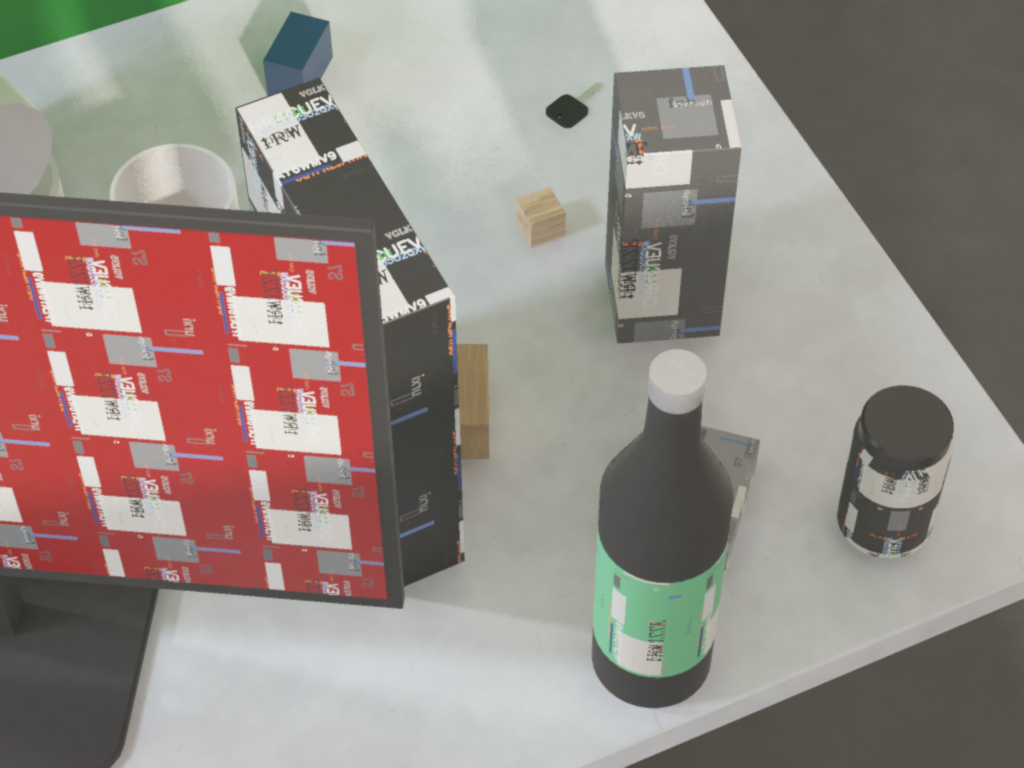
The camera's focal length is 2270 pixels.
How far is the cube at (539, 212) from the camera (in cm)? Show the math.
True size ≈ 3.6 cm
Edges: (532, 193), (549, 240)
Apparent size = √((549 - 532)² + (240 - 193)²) = 50 px
Depth = focal length × true size / apparent size = 2270 × 3.6 / 50 = 163.4 cm
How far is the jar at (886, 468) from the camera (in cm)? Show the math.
True size ≈ 6.1 cm
Edges: (848, 458), (943, 484)
Apparent size = √((943 - 848)² + (484 - 458)²) = 98 px
Depth = focal length × true size / apparent size = 2270 × 6.1 / 98 = 141.3 cm
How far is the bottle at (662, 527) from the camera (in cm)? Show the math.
True size ≈ 7.4 cm
Edges: (598, 522), (728, 534)
Apparent size = √((728 - 598)² + (534 - 522)²) = 131 px
Depth = focal length × true size / apparent size = 2270 × 7.4 / 131 = 128.2 cm
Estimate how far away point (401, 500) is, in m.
1.386
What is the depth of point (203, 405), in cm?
119.0
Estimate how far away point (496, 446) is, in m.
1.531
